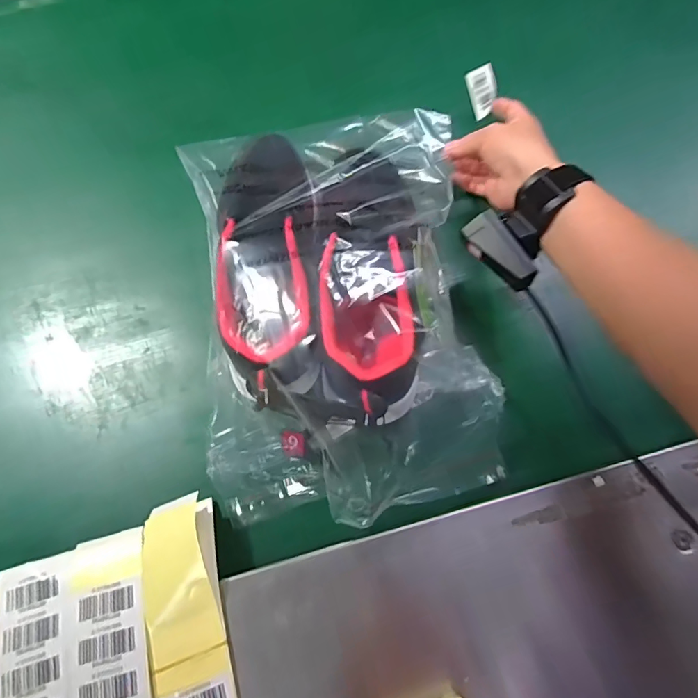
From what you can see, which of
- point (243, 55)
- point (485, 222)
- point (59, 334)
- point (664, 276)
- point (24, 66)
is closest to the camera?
point (664, 276)

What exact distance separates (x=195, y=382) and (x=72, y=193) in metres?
0.336

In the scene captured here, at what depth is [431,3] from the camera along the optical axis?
682 mm

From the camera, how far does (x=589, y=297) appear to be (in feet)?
1.092

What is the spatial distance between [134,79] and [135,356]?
0.403 m

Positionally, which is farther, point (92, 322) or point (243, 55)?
point (243, 55)

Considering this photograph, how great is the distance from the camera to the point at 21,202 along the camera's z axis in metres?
0.538

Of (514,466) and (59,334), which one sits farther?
(59,334)

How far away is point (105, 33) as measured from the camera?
0.564 m

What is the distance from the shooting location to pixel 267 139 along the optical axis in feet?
1.434

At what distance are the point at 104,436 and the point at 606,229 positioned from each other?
0.437 metres

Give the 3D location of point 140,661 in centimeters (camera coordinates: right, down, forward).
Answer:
(-14.2, 21.1, 32.7)

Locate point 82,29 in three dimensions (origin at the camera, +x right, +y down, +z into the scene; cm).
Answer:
(-34.5, -41.5, 56.1)

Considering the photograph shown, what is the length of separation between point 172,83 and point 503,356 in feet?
1.824

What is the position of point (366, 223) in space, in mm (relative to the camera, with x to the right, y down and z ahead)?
(14, -104, 372)

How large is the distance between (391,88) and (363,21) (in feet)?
0.347

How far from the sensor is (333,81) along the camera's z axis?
27.85 inches

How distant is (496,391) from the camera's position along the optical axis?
0.388 m

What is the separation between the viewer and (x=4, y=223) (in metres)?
0.525

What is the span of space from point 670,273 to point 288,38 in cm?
63.5

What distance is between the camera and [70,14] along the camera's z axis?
56.0cm

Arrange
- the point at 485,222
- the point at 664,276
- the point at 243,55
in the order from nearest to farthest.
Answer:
the point at 664,276, the point at 485,222, the point at 243,55

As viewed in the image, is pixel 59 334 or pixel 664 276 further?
pixel 59 334
